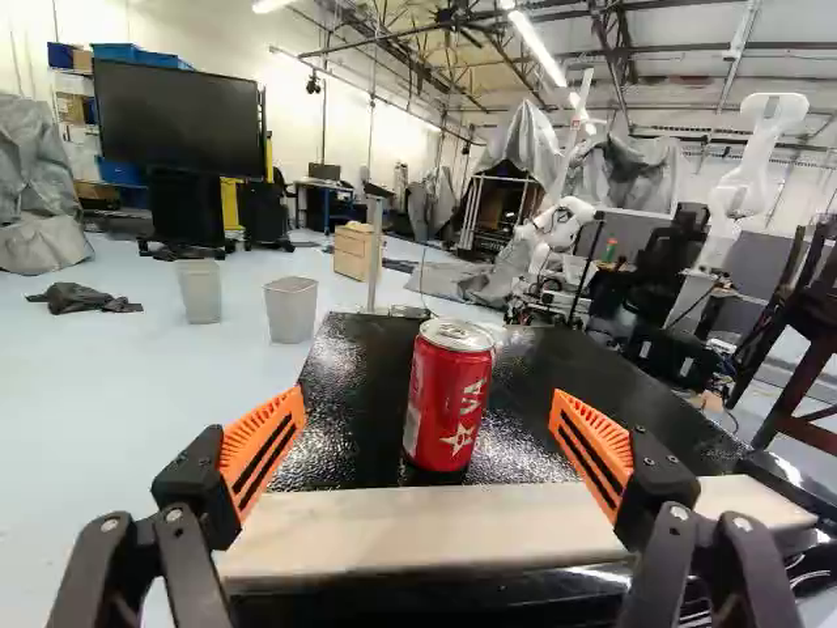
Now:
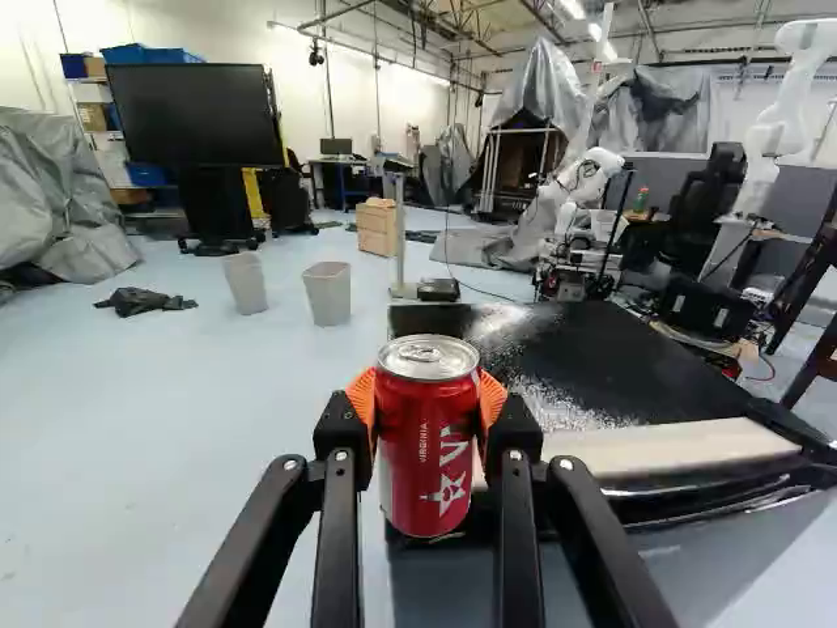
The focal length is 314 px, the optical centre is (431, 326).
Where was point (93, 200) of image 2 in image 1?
[52, 189]
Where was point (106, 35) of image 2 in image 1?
[102, 34]
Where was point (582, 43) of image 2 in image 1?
[563, 111]
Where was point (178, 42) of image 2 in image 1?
[175, 49]
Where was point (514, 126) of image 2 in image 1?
[497, 174]
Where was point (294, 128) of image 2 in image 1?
[285, 150]
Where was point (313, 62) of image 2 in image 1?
[310, 89]
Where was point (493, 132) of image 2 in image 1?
[477, 177]
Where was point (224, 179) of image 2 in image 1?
[198, 186]
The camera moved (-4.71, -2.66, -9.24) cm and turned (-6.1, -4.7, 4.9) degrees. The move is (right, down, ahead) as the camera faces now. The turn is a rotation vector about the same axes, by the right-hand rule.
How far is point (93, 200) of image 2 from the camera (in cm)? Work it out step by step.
Match in image 1: (52, 189)
Lens distortion: too large to triangulate
Depth ≈ 289.3 cm
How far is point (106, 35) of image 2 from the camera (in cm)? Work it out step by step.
Match in image 1: (102, 34)
Lens distortion: too large to triangulate
Depth ≈ 382.3 cm
